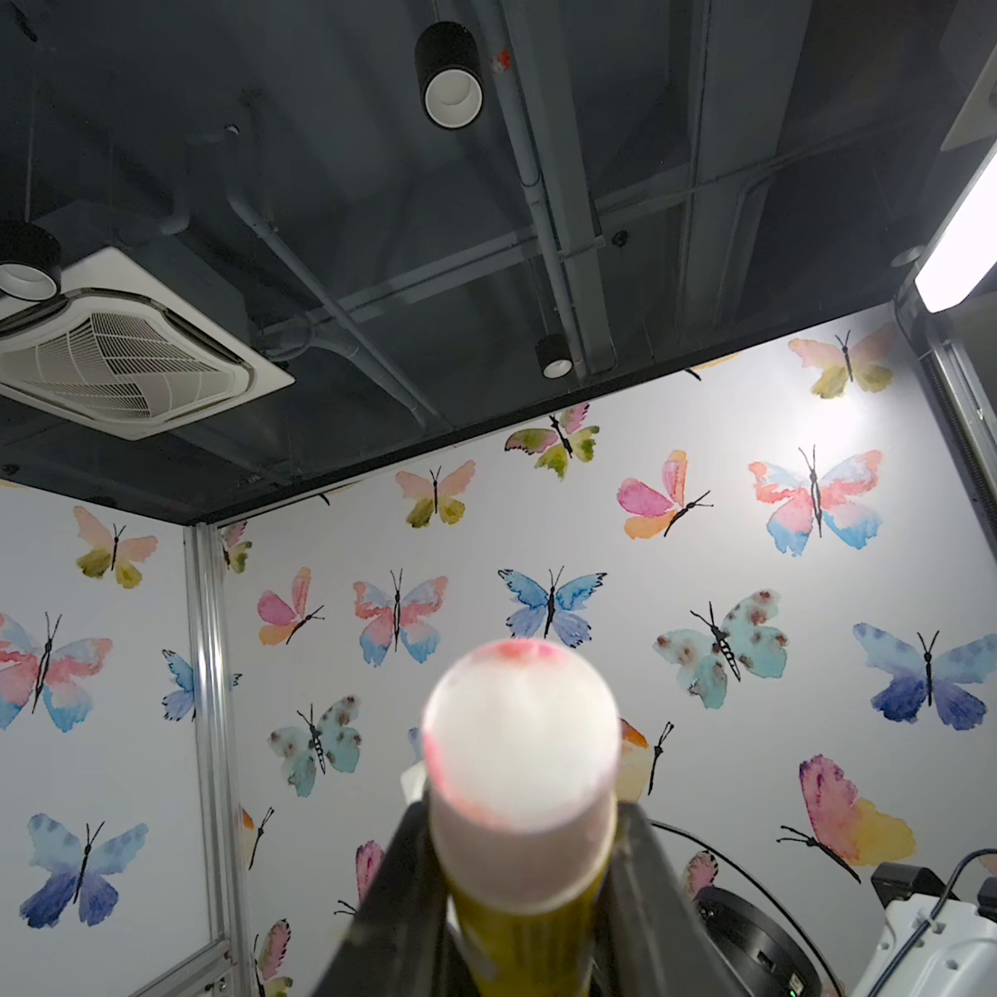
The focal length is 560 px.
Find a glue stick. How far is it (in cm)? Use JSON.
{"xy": [523, 718], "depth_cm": 6.5}
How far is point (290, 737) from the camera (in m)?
0.758
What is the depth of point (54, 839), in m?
0.571
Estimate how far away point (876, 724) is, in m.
0.604
